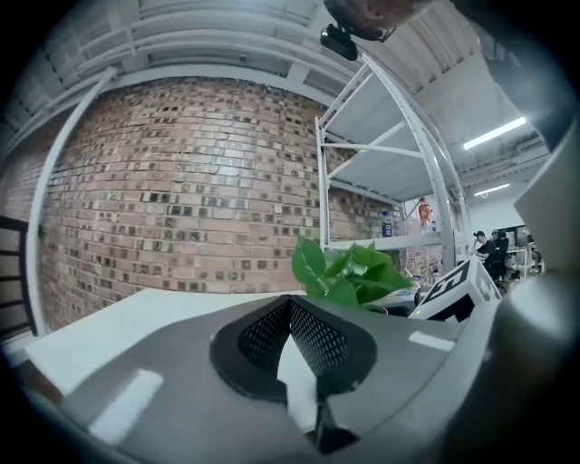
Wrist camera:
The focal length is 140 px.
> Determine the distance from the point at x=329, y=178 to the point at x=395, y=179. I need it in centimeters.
45.8
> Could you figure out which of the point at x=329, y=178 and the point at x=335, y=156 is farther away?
point at x=335, y=156
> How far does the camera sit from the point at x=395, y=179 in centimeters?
74.6
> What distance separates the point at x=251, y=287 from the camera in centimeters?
63.7
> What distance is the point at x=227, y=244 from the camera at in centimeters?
62.4
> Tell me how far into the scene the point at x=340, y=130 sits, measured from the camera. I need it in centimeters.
85.6
